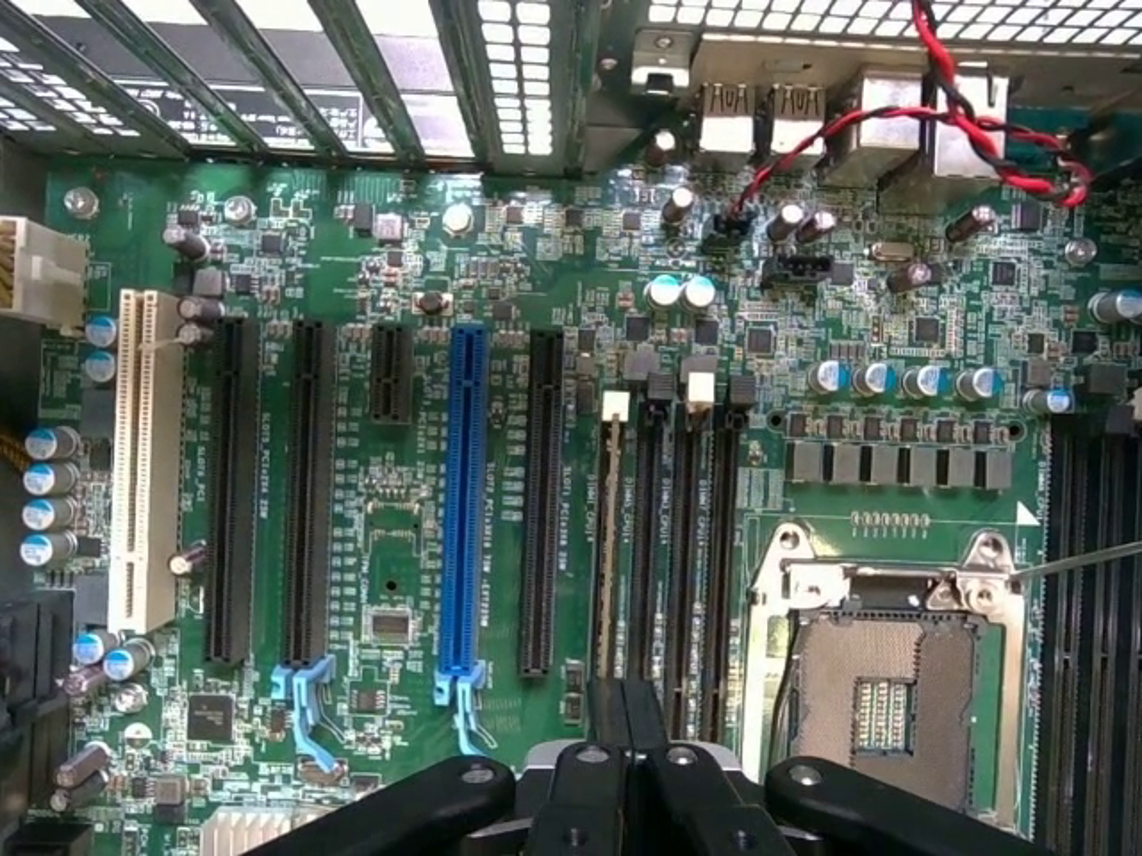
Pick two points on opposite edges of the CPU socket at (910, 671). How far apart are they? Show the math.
Actual span ≈ 7.8 cm
Endpoints: (748, 663), (1022, 677)
Apparent span = √((1022 - 748)² + (677 - 663)²) = 274 px
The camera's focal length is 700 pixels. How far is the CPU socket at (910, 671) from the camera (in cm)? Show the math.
Depth = focal length · actual span / apparent span = 700 · 7.8 / 274 = 19.9 cm
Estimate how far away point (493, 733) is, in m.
0.191
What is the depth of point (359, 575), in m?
0.190
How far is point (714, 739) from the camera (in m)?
0.189
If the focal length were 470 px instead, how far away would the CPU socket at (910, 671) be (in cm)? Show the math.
Depth = focal length · actual span / apparent span = 470 · 7.8 / 274 = 13.4 cm
